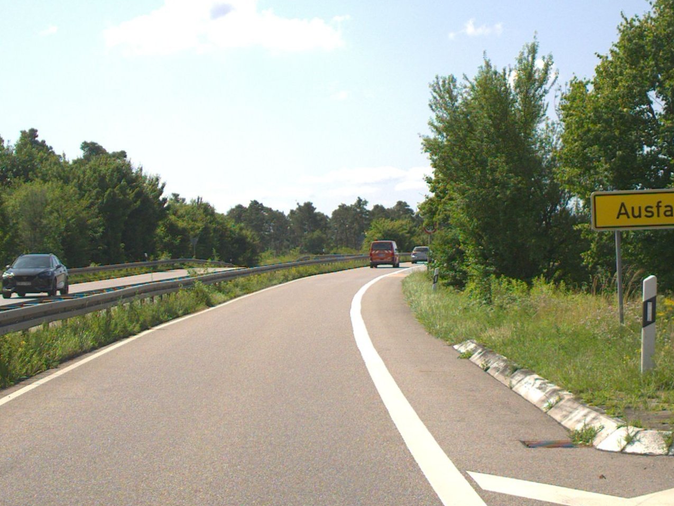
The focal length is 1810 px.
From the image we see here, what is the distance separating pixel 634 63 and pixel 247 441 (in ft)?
70.1

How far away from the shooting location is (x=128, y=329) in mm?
31775

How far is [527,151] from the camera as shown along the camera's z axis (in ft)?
147

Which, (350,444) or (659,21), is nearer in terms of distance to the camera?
(350,444)

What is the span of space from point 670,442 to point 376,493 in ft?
9.37

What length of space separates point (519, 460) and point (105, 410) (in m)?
5.67

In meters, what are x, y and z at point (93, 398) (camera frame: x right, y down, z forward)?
(-2.61, 1.55, 19.33)

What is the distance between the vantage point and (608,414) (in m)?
15.3

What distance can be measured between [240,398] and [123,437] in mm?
4057

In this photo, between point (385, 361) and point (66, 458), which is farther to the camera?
point (385, 361)

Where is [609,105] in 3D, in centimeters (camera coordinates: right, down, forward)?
(511, -274, 3415)

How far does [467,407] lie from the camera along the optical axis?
17751 millimetres

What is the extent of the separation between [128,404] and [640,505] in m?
8.40

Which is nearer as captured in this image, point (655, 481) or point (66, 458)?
point (655, 481)

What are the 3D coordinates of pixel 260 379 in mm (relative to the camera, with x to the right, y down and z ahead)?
(-918, 1512, 21831)

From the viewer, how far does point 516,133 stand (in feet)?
148

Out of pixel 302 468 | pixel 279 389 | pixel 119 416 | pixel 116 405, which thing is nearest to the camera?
pixel 302 468

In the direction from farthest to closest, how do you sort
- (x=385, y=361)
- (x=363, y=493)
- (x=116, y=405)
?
(x=385, y=361) → (x=116, y=405) → (x=363, y=493)

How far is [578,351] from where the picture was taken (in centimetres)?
2154

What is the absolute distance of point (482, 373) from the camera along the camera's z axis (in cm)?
2208

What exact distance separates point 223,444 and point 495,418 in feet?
10.0

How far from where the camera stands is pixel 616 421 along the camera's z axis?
14809 mm

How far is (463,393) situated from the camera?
1956 centimetres
